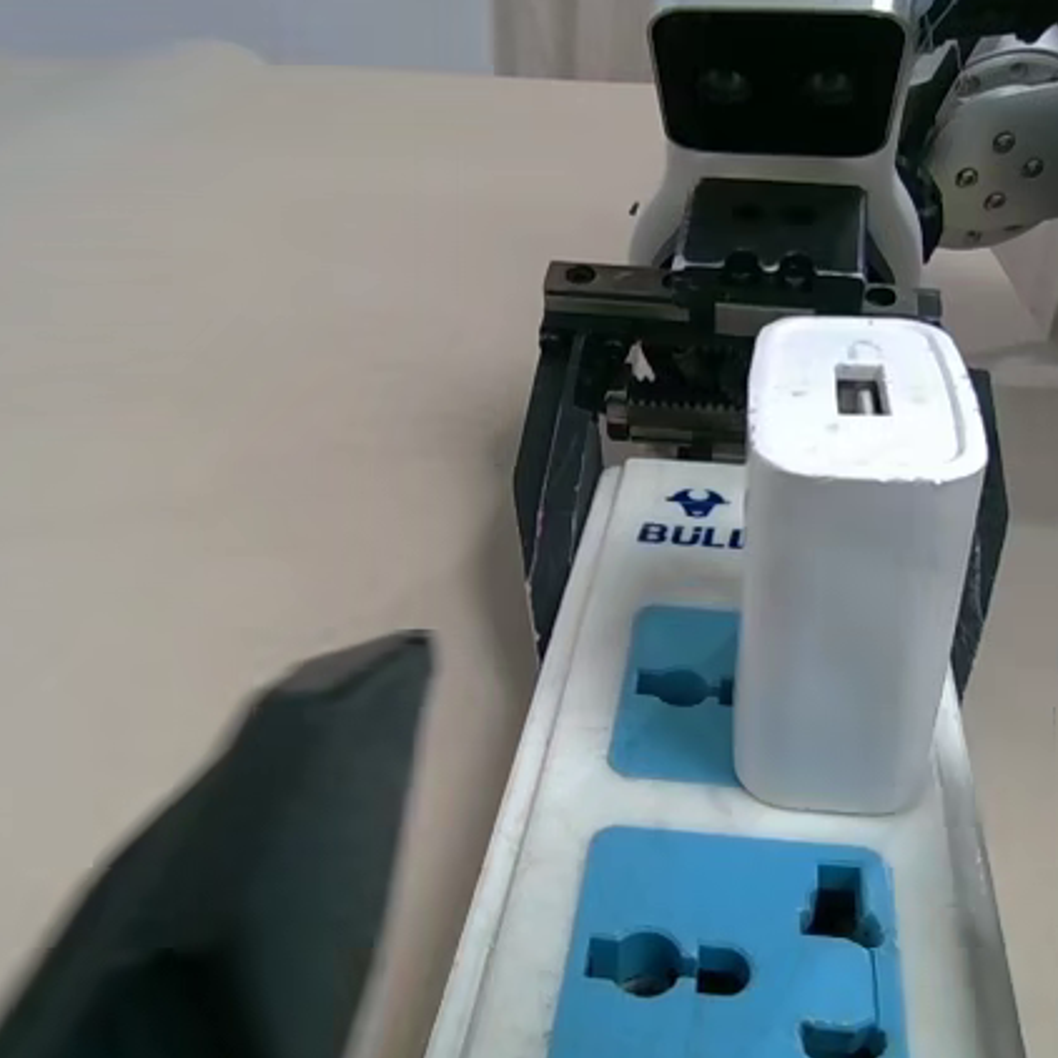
Operator: Figure out the length of the charger at pixel (853, 560). (Unit: cm)
Robot: Maybe 6.1 centimetres.
Operator: width of the charger at pixel (853, 560)? (Unit: cm)
Robot: About 2.3 centimetres across.
Operator: How far away from the viewer does the charger at pixel (853, 560) sit? (Unit: cm)
Robot: The camera is 10.1 centimetres from the charger at pixel (853, 560).
